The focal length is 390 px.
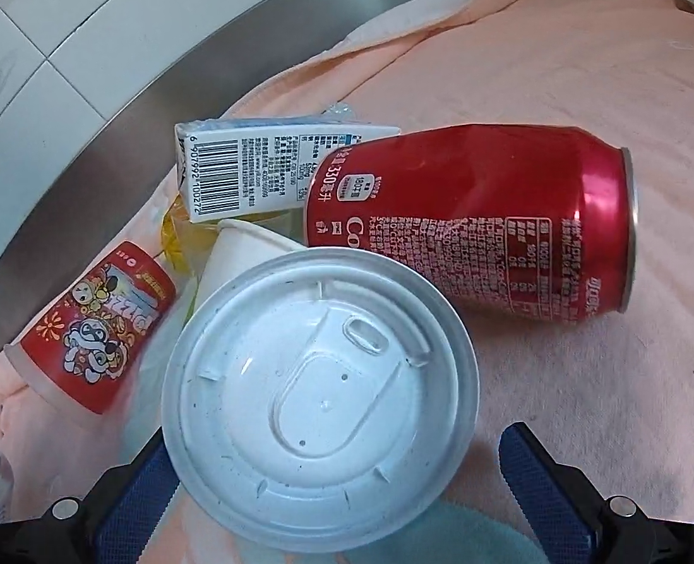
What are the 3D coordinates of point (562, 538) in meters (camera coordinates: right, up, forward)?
(0.048, -0.055, 0.062)

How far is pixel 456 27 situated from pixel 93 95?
36.9 cm

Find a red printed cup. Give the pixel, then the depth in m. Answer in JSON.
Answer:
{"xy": [95, 331], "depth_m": 0.200}

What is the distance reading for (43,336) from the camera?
0.596 feet

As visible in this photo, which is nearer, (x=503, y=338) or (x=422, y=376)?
(x=422, y=376)

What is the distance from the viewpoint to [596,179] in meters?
0.09

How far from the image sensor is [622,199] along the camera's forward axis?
8.2cm

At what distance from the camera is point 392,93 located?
0.29 meters

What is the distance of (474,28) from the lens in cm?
30.7

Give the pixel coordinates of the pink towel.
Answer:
[689, 331]

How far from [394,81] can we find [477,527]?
0.32m

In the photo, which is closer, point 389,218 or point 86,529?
point 86,529

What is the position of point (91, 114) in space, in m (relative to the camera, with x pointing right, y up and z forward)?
(-0.259, 0.180, 0.310)

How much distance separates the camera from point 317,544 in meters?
0.09

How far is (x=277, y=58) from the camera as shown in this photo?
0.34 metres

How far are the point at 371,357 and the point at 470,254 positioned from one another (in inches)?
1.57

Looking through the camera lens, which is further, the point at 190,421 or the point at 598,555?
the point at 190,421

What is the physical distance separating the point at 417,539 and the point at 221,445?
72mm

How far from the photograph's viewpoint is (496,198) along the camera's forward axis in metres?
0.10
